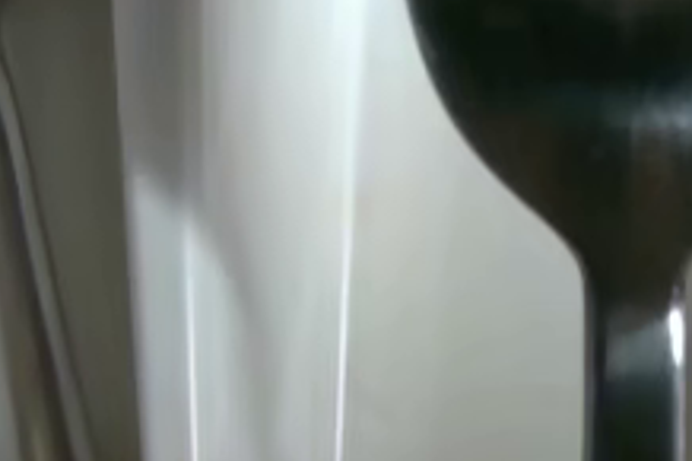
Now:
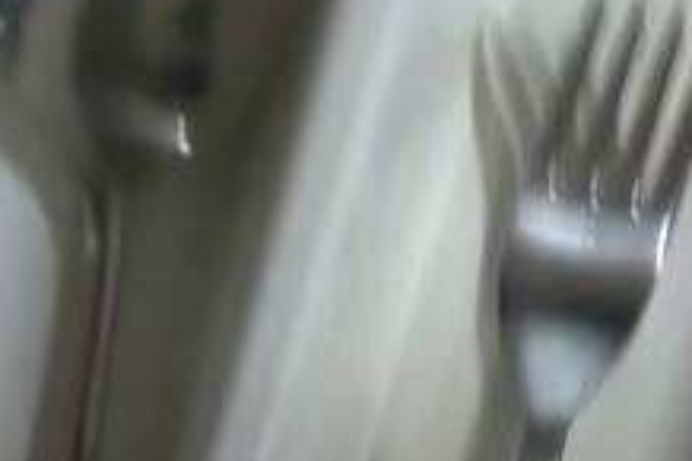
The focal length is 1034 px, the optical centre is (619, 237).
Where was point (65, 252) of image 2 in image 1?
out of view
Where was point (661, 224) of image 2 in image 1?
out of view
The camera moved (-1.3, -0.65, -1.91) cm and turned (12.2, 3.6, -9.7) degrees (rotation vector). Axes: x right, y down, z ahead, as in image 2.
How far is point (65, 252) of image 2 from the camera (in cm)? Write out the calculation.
Match in image 1: out of view, so can't triangulate
Estimated depth: about 15.5 cm
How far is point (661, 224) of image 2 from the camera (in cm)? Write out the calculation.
Match in image 1: out of view, so can't triangulate
Estimated depth: about 16.7 cm
